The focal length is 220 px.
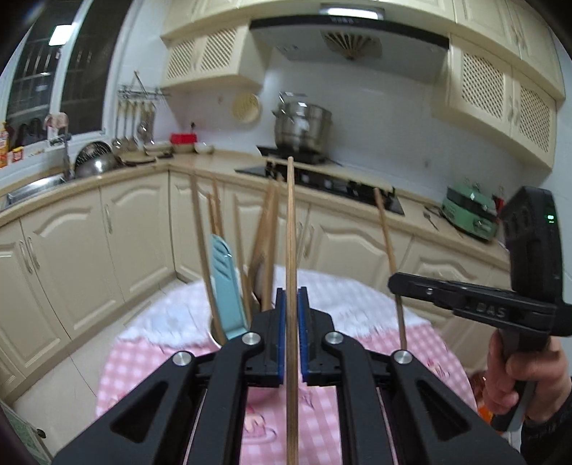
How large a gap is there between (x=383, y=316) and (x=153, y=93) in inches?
74.97

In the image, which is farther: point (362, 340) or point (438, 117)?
point (438, 117)

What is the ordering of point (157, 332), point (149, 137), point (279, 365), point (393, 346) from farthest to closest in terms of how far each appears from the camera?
point (149, 137) > point (393, 346) > point (157, 332) > point (279, 365)

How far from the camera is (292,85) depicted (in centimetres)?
121.9

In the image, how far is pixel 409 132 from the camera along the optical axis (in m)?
1.05

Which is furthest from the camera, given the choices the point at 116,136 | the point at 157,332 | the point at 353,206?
the point at 116,136

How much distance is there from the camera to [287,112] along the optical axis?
94.1 centimetres

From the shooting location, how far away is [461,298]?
110 mm

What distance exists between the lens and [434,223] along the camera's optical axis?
2.511 ft

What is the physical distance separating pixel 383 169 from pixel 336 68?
707mm

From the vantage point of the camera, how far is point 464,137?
0.91 m

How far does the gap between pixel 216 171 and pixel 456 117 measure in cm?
122.9

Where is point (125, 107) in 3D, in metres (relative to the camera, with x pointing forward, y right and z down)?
(1.066, -1.120, -0.886)

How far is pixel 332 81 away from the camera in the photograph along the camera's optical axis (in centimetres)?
111.9

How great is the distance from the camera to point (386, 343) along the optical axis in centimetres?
31.7

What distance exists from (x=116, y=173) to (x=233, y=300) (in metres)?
0.99

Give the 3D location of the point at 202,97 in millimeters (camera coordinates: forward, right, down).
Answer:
(1477, -680, -1103)

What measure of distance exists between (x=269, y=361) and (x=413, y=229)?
0.78 meters

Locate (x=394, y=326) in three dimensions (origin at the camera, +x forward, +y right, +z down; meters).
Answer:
(0.352, 0.201, 0.173)

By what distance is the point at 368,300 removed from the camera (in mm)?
417

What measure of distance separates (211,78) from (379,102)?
1.04m

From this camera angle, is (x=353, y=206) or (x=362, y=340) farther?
(x=353, y=206)

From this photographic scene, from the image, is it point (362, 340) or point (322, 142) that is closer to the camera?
point (362, 340)
